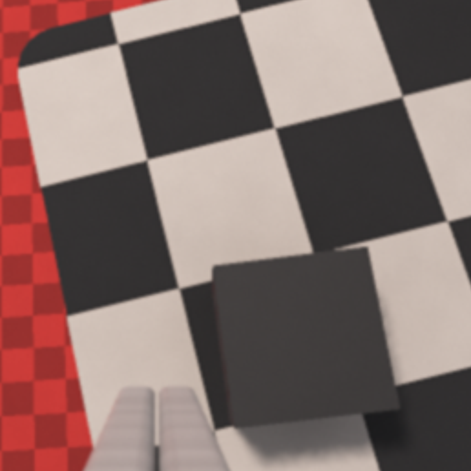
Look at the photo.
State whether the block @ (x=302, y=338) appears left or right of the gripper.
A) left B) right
B) right
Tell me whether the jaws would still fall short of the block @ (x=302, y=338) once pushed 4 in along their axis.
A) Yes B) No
B) No
